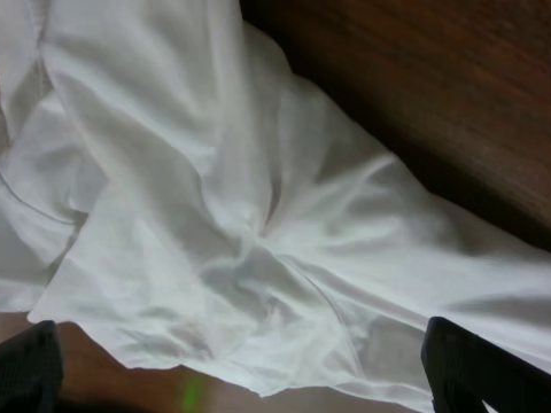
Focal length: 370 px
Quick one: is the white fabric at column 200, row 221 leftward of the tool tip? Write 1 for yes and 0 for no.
1

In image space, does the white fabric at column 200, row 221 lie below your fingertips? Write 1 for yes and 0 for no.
0.

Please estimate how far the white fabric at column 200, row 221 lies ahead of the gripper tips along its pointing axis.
Around 0.071 meters.

